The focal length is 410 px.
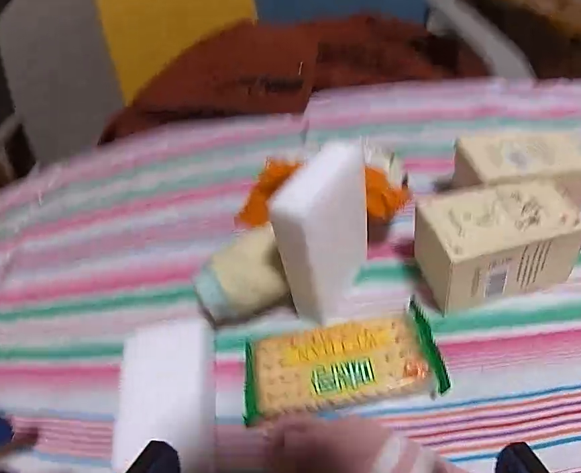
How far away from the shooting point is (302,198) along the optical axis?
184 millimetres

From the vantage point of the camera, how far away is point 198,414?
202mm

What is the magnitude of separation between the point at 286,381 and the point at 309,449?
0.047 m

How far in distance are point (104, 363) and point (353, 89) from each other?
14.83 inches

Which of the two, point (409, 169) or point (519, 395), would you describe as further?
point (409, 169)

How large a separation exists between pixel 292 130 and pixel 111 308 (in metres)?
0.234

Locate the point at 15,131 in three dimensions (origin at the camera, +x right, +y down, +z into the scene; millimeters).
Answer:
(-811, -356, 1005)

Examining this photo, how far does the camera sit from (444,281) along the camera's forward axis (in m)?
0.204

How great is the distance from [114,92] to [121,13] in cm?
20.6

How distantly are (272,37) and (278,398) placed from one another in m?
0.408

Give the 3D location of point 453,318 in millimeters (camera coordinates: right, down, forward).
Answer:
(93, 44, 219)

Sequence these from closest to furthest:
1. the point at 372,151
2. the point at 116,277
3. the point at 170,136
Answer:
the point at 372,151 < the point at 116,277 < the point at 170,136

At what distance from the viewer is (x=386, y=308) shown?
0.235 m

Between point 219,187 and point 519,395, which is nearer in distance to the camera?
point 519,395

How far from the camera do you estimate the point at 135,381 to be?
0.218 meters

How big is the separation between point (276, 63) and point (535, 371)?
15.29 inches

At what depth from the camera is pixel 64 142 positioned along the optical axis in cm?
102.3

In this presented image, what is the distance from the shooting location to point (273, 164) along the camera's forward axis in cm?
26.9

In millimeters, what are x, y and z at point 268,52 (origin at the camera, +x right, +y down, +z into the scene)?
(-30, -211, 439)

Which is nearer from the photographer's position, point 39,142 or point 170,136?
point 170,136

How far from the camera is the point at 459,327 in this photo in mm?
215

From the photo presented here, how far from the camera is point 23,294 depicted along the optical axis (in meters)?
0.331

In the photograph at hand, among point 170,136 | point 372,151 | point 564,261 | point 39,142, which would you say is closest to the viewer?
point 564,261
